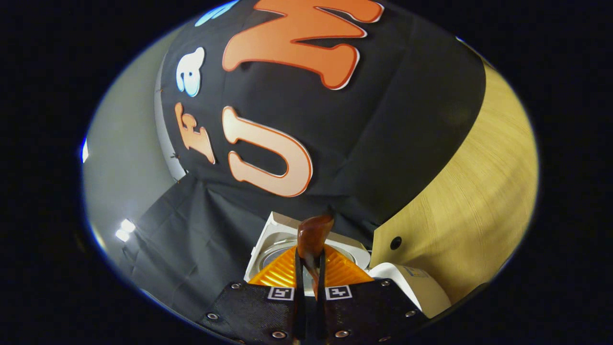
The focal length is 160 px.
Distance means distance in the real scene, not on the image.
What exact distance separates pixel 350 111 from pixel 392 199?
320 millimetres

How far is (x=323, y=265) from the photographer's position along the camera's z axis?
0.09 metres

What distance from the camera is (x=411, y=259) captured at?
30.0cm

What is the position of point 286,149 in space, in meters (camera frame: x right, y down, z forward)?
(-0.056, -0.081, 0.399)

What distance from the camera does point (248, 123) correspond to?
1.219 ft

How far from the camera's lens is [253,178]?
54.1 cm

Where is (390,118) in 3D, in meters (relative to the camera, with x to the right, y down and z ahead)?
(0.176, -0.139, 0.271)

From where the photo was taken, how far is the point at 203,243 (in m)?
0.60

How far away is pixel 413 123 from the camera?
25.5 cm

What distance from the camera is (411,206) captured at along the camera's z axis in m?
0.41

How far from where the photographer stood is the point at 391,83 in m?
0.22

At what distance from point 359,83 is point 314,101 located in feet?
0.35

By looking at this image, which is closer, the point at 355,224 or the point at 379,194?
the point at 379,194

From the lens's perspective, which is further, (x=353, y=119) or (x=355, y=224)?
(x=355, y=224)

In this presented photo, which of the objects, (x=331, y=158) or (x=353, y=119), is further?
(x=331, y=158)

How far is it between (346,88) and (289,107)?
0.445 feet

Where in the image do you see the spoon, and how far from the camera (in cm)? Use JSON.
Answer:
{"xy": [312, 234], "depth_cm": 9.7}

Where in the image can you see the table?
(479, 206)

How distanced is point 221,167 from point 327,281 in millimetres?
630
